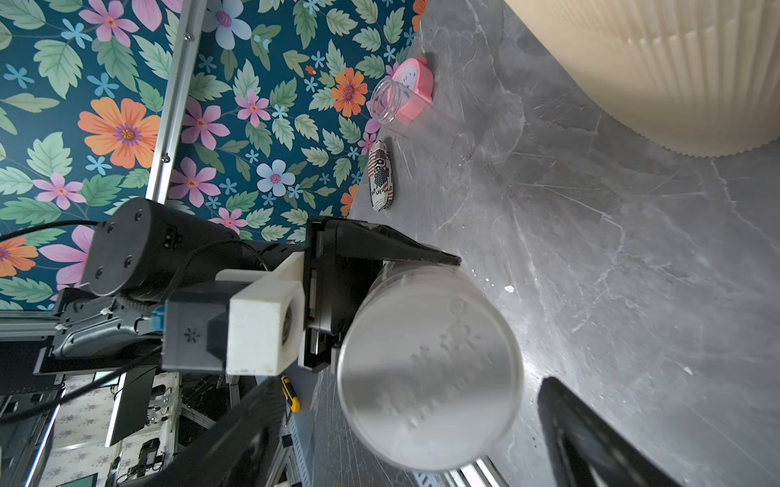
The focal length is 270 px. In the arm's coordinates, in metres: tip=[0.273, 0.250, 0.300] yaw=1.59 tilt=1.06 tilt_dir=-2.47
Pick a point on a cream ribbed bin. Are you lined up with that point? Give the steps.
Cream ribbed bin: pixel (675, 65)
Spot straight below the gripper: (612, 353)
Error right in the image ≈ 0.092 m
Error up in the image ≈ 0.144 m
Image right, in the arm's axes = (cos(yaw), sin(yaw)) = (cos(1.59), sin(1.59)) = (-0.019, 1.000)
Image up, in the arm's axes = (-sin(yaw), cos(yaw)) = (-1.000, -0.019)
Move = error right × image right + error up × image up = 0.092 × (-0.019, 1.000) + 0.144 × (-1.000, -0.019) = (-0.146, 0.089) m
Goal = tip + move = (0.273, 0.250) + (-0.146, 0.089) = (0.127, 0.339) m
Length of the move = √((-0.146)² + 0.089²) = 0.171 m
Lined up (within 0.02 m)? 0.171 ≥ 0.02, so no
